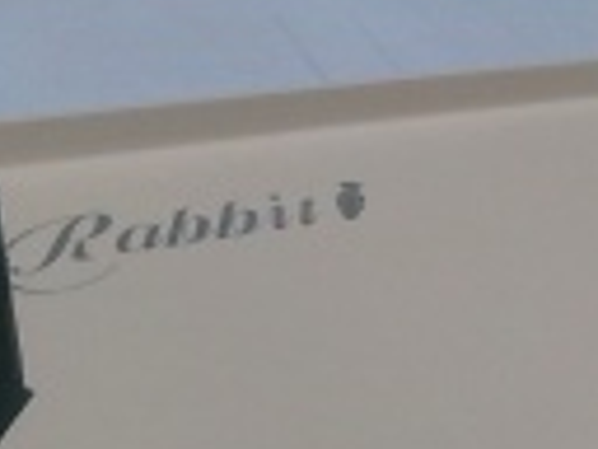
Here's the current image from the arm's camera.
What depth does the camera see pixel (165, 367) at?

23.0cm.

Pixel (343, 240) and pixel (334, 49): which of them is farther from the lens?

Pixel (334, 49).

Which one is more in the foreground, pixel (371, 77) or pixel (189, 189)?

Pixel (189, 189).

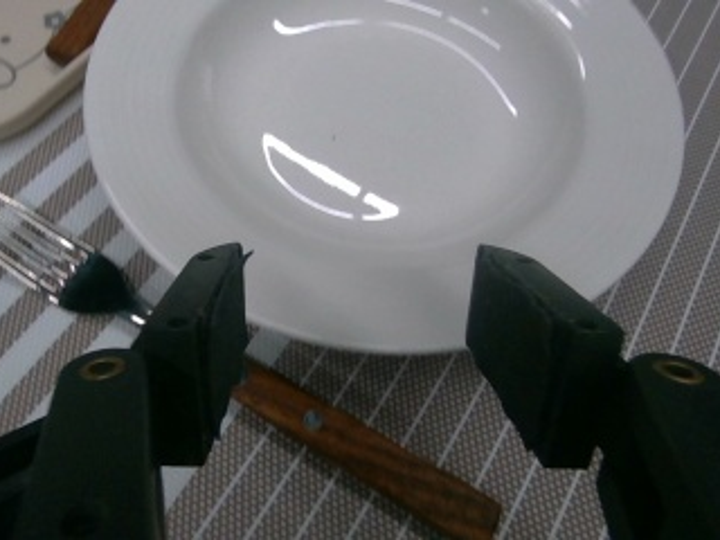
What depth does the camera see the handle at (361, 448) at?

14.9cm.

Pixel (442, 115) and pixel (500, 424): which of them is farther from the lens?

Pixel (442, 115).

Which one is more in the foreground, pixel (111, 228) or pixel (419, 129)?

Pixel (111, 228).

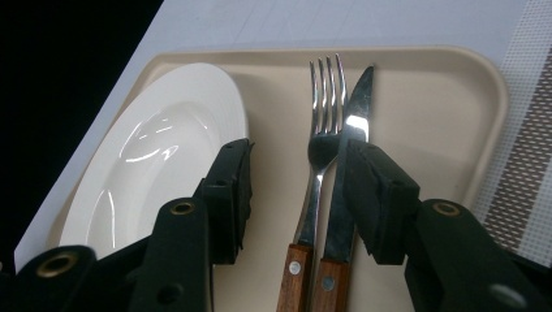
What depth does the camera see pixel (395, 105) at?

14.2cm.

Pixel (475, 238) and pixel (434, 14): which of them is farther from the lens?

Pixel (434, 14).

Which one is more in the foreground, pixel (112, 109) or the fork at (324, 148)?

The fork at (324, 148).

